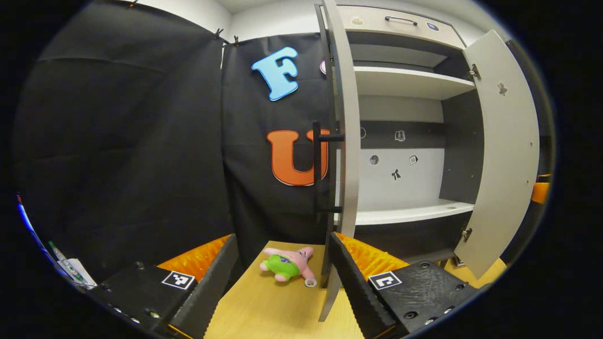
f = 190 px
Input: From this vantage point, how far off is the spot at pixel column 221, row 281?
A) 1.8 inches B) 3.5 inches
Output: B)
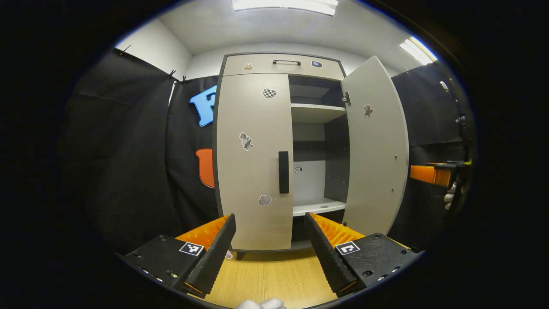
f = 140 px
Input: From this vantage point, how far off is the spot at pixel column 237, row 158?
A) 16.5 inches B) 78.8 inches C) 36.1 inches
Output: A)
